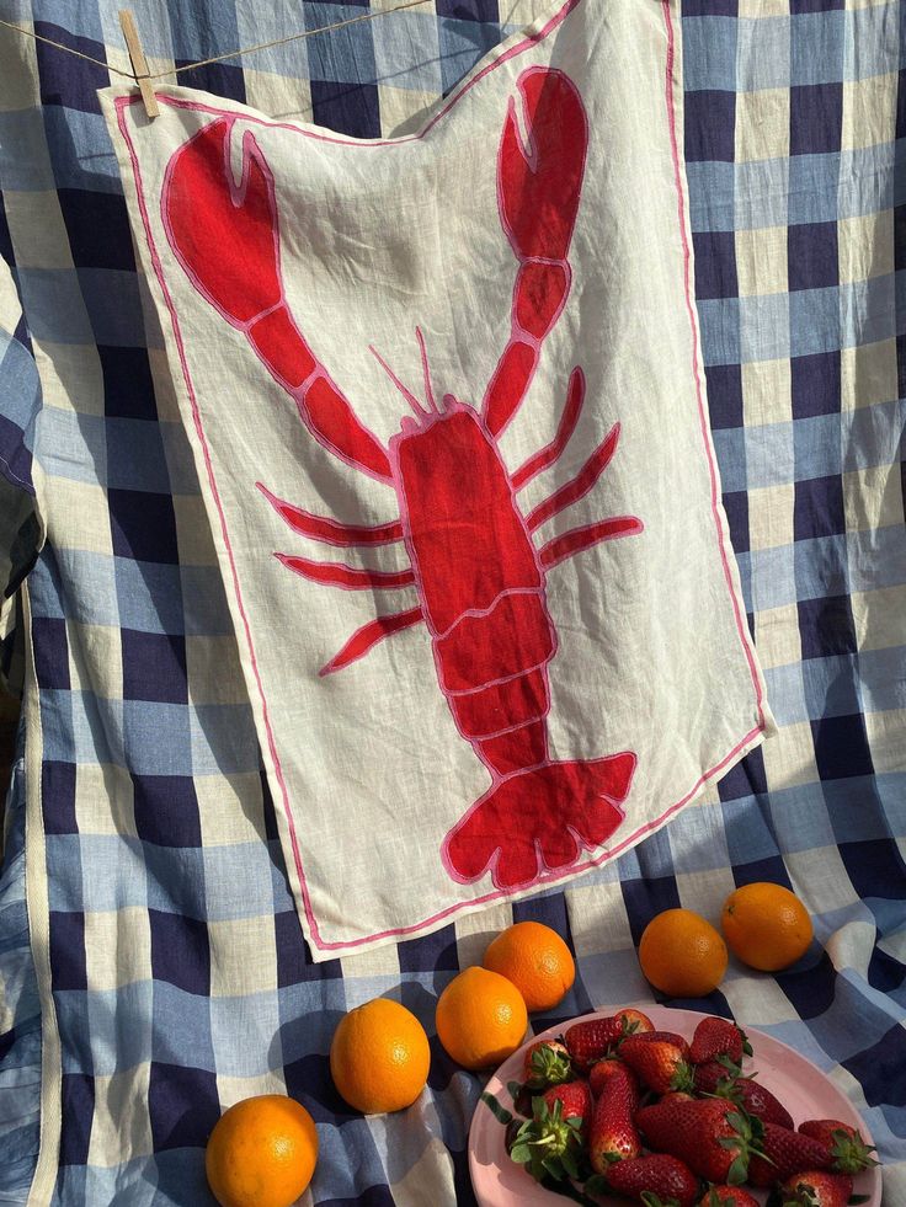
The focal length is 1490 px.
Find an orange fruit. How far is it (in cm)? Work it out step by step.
Position in the image: (379, 1057)
Endpoints: (378, 1114), (382, 998)
Span in the image = √((382 − 378)² + (1114 − 998)²) = 116 px
True span ≈ 7.3 cm
Depth = focal length × true span / span in the image = 1490 × 7.3 / 116 = 93.8 cm
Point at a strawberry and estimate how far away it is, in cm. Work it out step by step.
Position in the image: (703, 1136)
Endpoints: (635, 1115), (755, 1152)
Span in the image = √((755 − 635)² + (1152 − 1115)²) = 126 px
True span ≈ 6.8 cm
Depth = focal length × true span / span in the image = 1490 × 6.8 / 126 = 80.4 cm
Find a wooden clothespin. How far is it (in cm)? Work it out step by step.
Position in the image: (138, 63)
Endpoints: (123, 9), (154, 117)
Span in the image = √((154 − 123)² + (117 − 9)²) = 112 px
True span ≈ 6.8 cm
Depth = focal length × true span / span in the image = 1490 × 6.8 / 112 = 90.5 cm
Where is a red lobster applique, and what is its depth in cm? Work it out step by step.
Position in the image: (444, 479)
Endpoints: (229, 122), (555, 866)
Span in the image = √((555 − 229)² + (866 − 122)²) = 812 px
True span ≈ 55.2 cm
Depth = focal length × true span / span in the image = 1490 × 55.2 / 812 = 101.3 cm
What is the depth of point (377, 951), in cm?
104.5
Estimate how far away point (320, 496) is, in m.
1.00
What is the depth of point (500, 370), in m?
1.01
